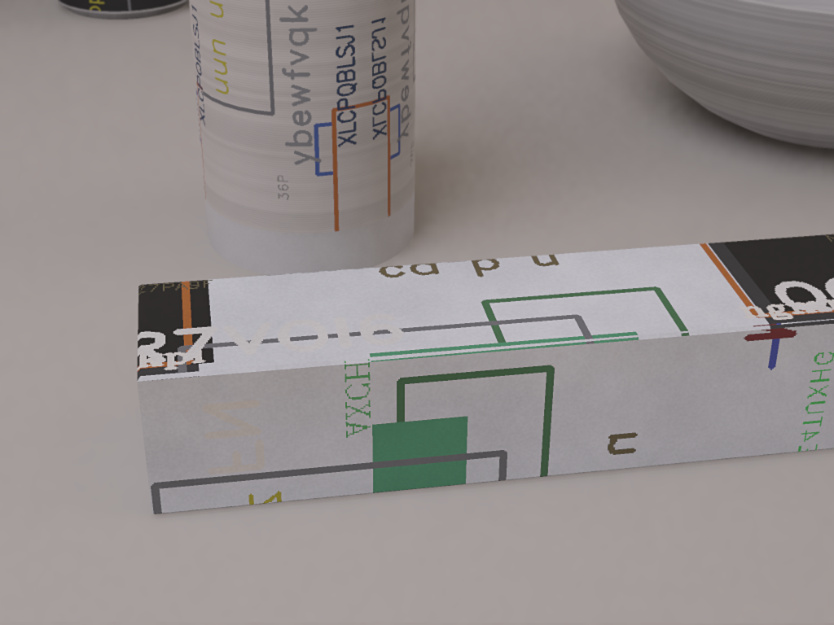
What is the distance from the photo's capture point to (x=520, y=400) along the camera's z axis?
32.0 centimetres

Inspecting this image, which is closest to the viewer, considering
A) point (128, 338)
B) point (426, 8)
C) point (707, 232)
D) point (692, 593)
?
point (692, 593)

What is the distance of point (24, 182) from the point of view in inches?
18.82

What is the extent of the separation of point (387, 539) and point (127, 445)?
0.244 ft

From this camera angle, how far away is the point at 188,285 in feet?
1.10

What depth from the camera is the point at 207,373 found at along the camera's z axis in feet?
0.99

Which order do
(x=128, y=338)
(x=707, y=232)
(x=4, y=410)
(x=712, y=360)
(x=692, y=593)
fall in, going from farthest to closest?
(x=707, y=232)
(x=128, y=338)
(x=4, y=410)
(x=712, y=360)
(x=692, y=593)

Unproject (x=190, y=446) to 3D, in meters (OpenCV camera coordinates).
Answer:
(-0.051, 0.030, 0.311)

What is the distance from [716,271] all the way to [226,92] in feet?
0.49

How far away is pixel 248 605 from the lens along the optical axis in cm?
29.3

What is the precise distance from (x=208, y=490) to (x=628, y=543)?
9.6 centimetres

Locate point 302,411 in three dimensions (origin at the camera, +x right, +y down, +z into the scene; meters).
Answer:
(-0.026, 0.022, 0.311)

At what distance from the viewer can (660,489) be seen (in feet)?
1.08

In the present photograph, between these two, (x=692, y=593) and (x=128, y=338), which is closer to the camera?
(x=692, y=593)

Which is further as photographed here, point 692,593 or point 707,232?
point 707,232

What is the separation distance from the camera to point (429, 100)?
0.55m

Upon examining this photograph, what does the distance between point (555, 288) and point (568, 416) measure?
32mm

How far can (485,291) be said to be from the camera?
1.098 feet

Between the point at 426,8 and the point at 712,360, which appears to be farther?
the point at 426,8

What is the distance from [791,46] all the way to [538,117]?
0.374 ft

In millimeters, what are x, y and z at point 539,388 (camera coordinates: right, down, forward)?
(28, 18, 319)

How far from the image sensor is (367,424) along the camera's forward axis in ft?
1.04

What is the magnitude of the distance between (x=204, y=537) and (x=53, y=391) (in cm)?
7.6
